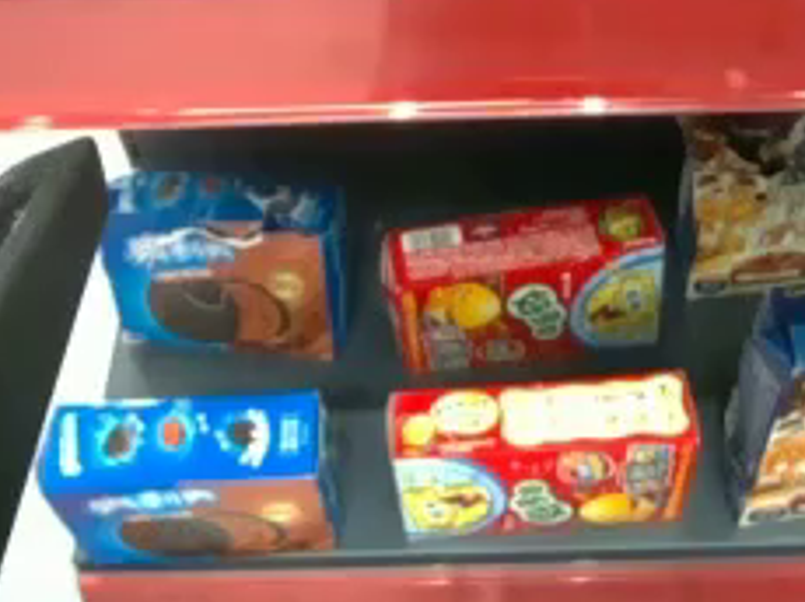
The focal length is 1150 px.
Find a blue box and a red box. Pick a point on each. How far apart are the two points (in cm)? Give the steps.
Blue box: at (183, 481), depth ≈ 51.5 cm
Red box: at (516, 288), depth ≈ 55.9 cm
Difference in the image plane ≈ 17.4 cm
Depth difference = 55.9 − 51.5 = 4.4 cm
Total distance = √(difference in the image plane² + depth difference²) = √(17.4² + 4.4²) = 17.9 cm
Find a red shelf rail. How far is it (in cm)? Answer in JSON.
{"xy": [764, 29], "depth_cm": 27.0}
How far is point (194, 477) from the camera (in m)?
0.515
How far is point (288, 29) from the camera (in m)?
0.267
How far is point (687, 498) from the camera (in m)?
0.581
